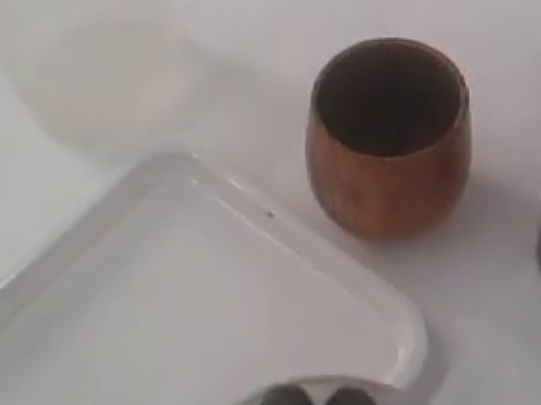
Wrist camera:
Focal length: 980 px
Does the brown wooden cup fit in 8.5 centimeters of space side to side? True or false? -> true
